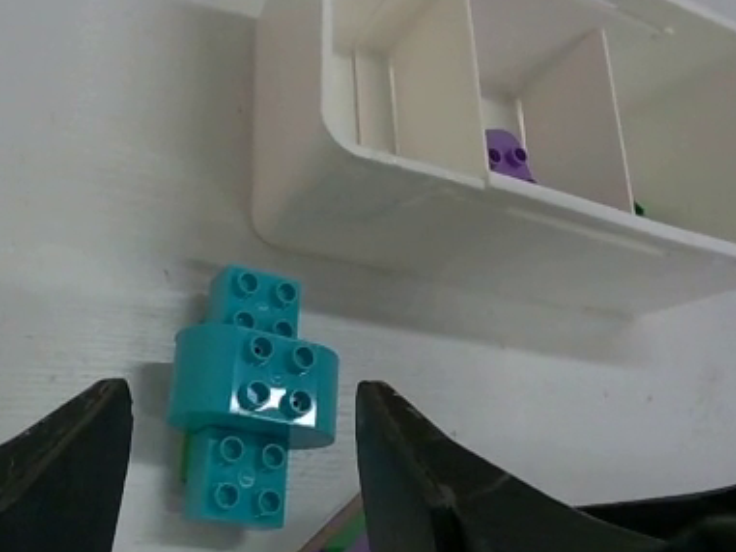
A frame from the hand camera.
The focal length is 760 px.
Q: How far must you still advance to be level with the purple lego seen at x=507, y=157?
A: 19.6 centimeters in the pointing direction.
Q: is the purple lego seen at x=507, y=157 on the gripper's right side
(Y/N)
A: Y.
